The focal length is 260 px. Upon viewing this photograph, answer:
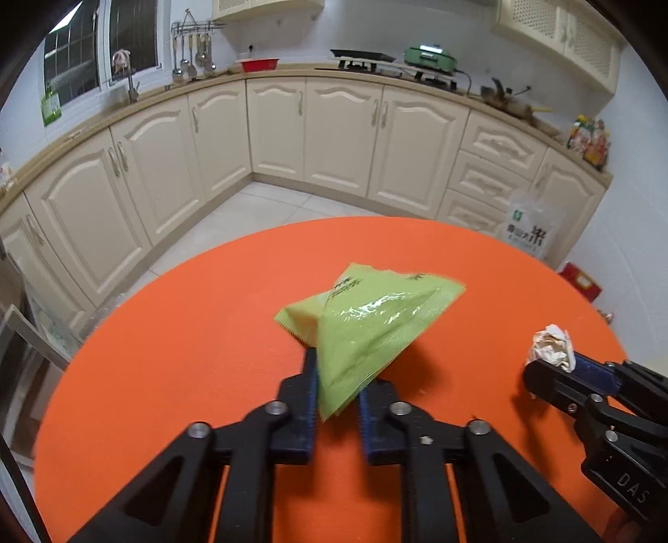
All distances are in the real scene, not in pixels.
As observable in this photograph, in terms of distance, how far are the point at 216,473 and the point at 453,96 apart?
0.99 meters

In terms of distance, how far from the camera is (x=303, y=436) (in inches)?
2.80

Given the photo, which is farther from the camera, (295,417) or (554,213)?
(554,213)

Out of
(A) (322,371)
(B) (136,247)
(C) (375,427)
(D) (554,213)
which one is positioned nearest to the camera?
(C) (375,427)

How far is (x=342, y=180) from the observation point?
3.678 feet

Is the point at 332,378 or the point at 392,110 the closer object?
the point at 332,378

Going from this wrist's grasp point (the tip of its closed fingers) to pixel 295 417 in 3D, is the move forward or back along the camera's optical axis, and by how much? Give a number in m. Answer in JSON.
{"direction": "back", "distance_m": 0.052}

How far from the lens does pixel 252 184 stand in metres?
1.46

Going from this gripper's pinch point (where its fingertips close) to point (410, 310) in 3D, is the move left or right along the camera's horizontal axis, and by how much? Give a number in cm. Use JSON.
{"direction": "right", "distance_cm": 3.2}

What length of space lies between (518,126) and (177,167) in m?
1.38

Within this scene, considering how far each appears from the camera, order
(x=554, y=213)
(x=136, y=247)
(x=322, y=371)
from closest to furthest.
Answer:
(x=322, y=371), (x=554, y=213), (x=136, y=247)

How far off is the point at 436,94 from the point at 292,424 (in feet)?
3.17

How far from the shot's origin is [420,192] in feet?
3.17

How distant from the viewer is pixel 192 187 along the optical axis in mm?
1100

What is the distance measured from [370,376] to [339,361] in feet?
0.04

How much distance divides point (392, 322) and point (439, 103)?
91.3cm

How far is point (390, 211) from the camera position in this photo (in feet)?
3.64

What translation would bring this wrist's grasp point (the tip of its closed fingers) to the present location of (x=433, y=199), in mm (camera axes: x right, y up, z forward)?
(398, 372, 826)

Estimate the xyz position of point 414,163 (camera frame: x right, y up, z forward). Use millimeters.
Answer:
(307, 462, 892)

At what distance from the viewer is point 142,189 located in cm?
85.1

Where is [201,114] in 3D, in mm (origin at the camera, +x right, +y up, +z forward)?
(-616, 791, 919)

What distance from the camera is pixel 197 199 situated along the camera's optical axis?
1165 mm

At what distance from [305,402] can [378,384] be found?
30mm

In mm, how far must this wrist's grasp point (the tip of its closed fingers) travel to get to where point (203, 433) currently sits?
78

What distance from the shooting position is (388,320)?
0.10 meters

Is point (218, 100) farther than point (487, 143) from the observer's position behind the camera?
Yes

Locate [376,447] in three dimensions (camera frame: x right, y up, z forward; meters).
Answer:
(0.013, -0.049, 0.068)
